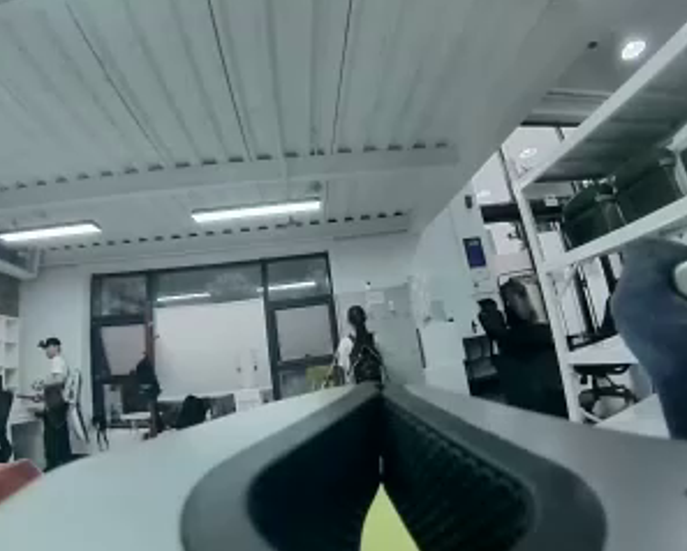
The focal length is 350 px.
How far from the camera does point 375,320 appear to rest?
4371mm

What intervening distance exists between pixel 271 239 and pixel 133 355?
2.565 m

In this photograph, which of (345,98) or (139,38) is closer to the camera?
(139,38)

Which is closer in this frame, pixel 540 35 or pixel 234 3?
pixel 234 3

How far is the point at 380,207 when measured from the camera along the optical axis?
457.2 centimetres

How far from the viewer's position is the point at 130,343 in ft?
15.151

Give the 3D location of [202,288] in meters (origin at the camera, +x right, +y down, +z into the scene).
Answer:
(-2.019, 0.216, 4.913)

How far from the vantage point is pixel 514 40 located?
183.2 cm

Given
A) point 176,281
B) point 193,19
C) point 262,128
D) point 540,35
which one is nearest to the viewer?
point 193,19

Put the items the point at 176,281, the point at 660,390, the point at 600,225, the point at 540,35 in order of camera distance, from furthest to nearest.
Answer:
the point at 176,281 → the point at 540,35 → the point at 600,225 → the point at 660,390

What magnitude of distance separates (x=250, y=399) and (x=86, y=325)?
8.617 ft

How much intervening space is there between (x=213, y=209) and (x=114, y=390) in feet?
10.845

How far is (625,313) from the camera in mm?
201

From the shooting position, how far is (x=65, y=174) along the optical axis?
264.8 centimetres

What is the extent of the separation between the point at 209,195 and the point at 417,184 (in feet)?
7.762

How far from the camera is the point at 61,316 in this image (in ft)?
14.202

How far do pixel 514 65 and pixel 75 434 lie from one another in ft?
21.150

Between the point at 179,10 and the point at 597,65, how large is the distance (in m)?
7.164

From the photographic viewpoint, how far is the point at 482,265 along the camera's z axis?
5.037 metres

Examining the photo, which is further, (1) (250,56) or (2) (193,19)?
(1) (250,56)

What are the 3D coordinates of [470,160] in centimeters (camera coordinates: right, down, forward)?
(121.9, -107.9, 308.0)

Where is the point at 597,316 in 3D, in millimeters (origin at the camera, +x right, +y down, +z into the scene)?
(4473, 861, 5384)

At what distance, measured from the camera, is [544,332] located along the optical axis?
2136 mm
